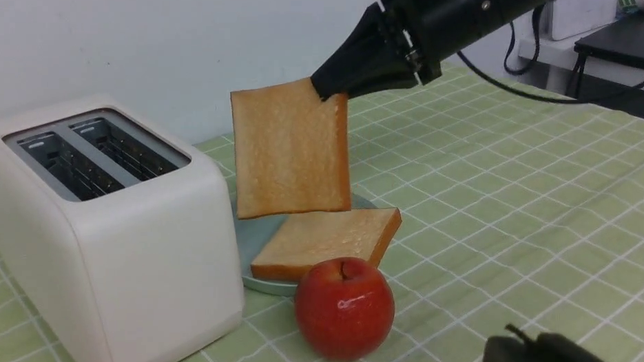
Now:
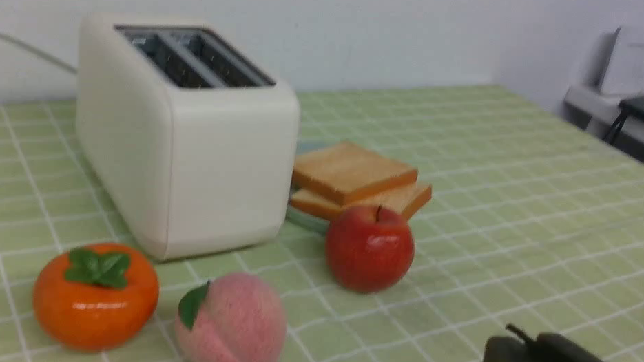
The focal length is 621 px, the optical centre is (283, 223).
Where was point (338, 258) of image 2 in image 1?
[312, 337]
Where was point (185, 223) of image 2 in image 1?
[130, 351]
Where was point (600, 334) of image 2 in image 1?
[618, 334]
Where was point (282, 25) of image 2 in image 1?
[203, 73]
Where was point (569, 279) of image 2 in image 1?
[569, 273]
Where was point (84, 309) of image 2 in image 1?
out of view
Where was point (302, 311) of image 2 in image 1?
out of view
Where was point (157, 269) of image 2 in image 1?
out of view
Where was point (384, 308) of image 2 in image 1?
out of view
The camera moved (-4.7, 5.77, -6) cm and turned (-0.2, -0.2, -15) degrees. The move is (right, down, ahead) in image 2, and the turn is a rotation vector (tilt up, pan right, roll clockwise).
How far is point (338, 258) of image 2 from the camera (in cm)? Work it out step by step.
Same point in image 1: (312, 337)
Lens distortion: small
Without the rotation = (312, 337) rotated by (0.2, 0.2, 15) degrees = (284, 339)
Parallax in y = 339 - 258 = 81 px
Pixels from centre = 339 - 223 = 116 px
Depth = (focal length × move down - pixels from centre × move ahead) / parallax = (621 × 5.77 - 116 × (-6)) / 81 = (3583.17 - (-696)) / 81 = 4279.17 / 81 = 52.8 cm
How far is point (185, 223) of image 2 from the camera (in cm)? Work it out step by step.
Same point in image 1: (130, 351)
Lens distortion: small
Without the rotation = (130, 351) rotated by (0.2, 0.2, 15) degrees = (105, 305)
Parallax in y = 305 - 223 = 82 px
Pixels from centre = 305 - 223 = 82 px
Depth = (focal length × move down - pixels from centre × move ahead) / parallax = (621 × 5.77 - 82 × (-6)) / 82 = (3583.17 - (-492)) / 82 = 4075.17 / 82 = 49.7 cm
